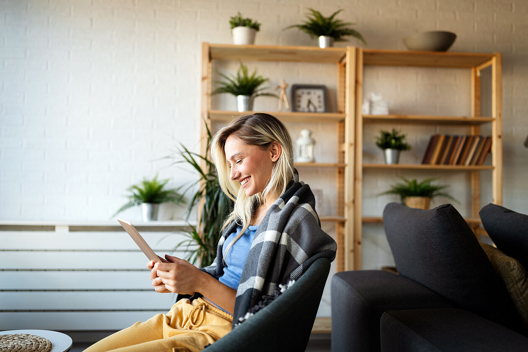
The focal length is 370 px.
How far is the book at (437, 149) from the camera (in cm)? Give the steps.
Edge pixels: (443, 134), (431, 164)
True size ≈ 23.7 cm
Apparent size = √((443 − 431)² + (164 − 134)²) = 32 px
Distance from the camera = focal length × true size ÷ apparent size = 370 × 23.7 ÷ 32 = 274.0 cm
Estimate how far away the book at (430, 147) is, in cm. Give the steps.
Edge pixels: (435, 134), (424, 163)
True size ≈ 24.0 cm
Apparent size = √((435 − 424)² + (163 − 134)²) = 31 px
Distance from the camera = focal length × true size ÷ apparent size = 370 × 24.0 ÷ 31 = 286.5 cm
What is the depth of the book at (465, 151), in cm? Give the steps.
Edge pixels: (471, 135), (460, 165)
True size ≈ 23.9 cm
Apparent size = √((471 − 460)² + (165 − 135)²) = 32 px
Distance from the camera = focal length × true size ÷ apparent size = 370 × 23.9 ÷ 32 = 276.3 cm
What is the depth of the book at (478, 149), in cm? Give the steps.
Edge pixels: (484, 136), (472, 165)
True size ≈ 22.8 cm
Apparent size = √((484 − 472)² + (165 − 136)²) = 31 px
Distance from the camera = focal length × true size ÷ apparent size = 370 × 22.8 ÷ 31 = 272.1 cm
